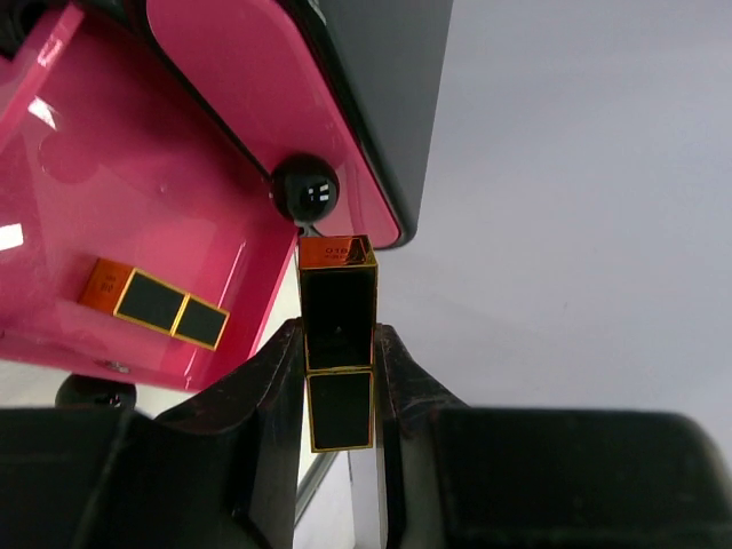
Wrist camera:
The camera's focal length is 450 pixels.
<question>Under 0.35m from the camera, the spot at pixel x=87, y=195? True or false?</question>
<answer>true</answer>
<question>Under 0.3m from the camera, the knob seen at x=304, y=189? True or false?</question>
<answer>true</answer>
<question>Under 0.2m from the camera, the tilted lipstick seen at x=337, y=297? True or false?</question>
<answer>true</answer>
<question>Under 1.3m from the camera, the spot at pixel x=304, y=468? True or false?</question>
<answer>true</answer>
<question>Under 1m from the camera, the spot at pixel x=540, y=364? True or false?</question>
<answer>true</answer>
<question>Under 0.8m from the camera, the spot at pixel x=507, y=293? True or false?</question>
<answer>true</answer>
